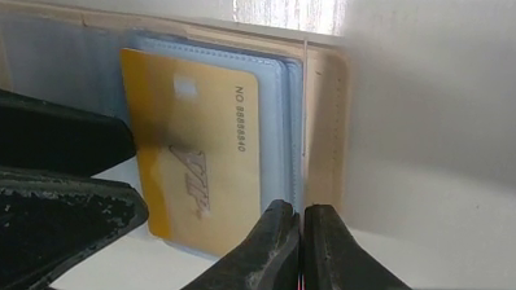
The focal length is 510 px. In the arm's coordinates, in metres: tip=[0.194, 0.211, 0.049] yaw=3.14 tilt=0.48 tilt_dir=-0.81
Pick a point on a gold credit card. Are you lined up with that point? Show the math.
Gold credit card: at (193, 113)
Going straight down, the gripper lands at: (337, 155)
Gap right in the picture: about -0.052 m
Gap up in the picture: about 0.011 m
Picture right, in the arm's axes = (cos(yaw), sin(yaw)) = (cos(3.14), sin(3.14)) = (-1.000, 0.002)
Picture up, in the arm's axes = (-sin(yaw), cos(yaw)) = (-0.002, -1.000)
Move = gap right * picture right + gap up * picture up = -0.052 * (-1.000, 0.002) + 0.011 * (-0.002, -1.000) = (0.052, -0.011) m
New position = tip + move = (0.194, 0.211) + (0.052, -0.011) = (0.246, 0.200) m
Length of the move = sqrt(0.052^2 + (-0.011)^2) = 0.053 m
Lined up (within 0.02 m)? 0.053 >= 0.02, so no
